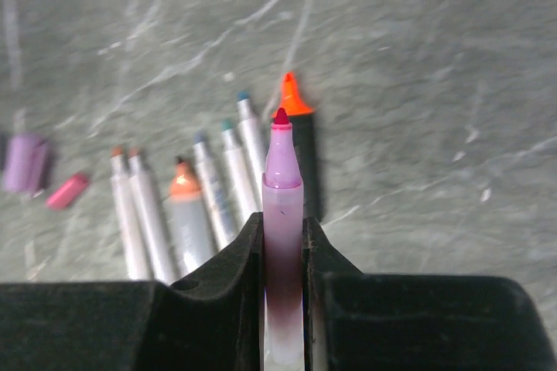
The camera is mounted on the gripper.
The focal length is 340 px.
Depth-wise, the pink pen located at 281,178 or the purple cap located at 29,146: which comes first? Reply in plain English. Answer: Pretty sure it's the pink pen.
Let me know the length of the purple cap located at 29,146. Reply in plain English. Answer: around 1.7 in
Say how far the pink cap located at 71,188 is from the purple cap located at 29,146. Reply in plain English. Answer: Roughly 1.5 in in a straight line.
